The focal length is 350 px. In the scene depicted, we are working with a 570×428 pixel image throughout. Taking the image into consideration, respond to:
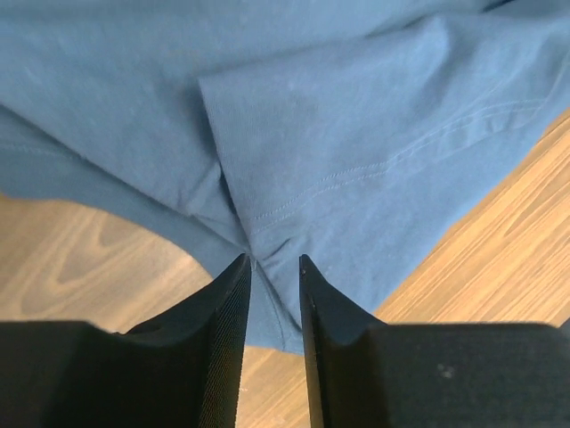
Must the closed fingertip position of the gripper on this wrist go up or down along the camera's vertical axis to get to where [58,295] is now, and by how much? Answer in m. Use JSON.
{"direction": "down", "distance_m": 0.022}

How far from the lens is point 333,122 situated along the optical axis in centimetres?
19.3

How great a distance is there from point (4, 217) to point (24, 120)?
0.145 ft

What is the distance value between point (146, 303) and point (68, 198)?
6.9 centimetres

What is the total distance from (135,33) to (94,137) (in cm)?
4.8

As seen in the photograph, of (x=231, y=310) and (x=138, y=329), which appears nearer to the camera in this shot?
(x=138, y=329)

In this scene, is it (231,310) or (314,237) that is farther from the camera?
(314,237)

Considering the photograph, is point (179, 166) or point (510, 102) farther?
point (510, 102)

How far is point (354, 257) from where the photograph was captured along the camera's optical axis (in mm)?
234

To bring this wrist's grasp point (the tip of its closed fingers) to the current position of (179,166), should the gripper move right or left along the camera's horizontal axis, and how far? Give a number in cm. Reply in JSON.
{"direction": "left", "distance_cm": 4.7}

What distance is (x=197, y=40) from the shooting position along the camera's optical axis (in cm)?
15.5

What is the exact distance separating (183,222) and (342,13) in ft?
0.437

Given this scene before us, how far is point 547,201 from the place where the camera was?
292mm

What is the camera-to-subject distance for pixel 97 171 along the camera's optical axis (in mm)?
158

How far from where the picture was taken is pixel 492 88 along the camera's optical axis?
0.716ft

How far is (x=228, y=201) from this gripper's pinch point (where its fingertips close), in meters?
0.052

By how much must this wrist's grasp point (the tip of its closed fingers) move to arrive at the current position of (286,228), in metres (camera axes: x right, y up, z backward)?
(0.005, 0.011, -0.056)

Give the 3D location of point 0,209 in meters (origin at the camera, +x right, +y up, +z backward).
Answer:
(-0.125, 0.004, -0.151)

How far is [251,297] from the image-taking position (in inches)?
8.47

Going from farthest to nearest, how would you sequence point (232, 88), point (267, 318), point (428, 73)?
point (267, 318) → point (428, 73) → point (232, 88)

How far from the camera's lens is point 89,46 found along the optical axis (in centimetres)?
14.1

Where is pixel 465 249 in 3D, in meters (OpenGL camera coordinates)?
(0.141, -0.024, -0.275)

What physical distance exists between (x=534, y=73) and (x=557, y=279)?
219mm

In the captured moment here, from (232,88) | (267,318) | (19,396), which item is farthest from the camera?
(267,318)

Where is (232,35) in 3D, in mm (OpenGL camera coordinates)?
(-26, 84, -159)

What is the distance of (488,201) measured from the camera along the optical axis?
10.42 inches
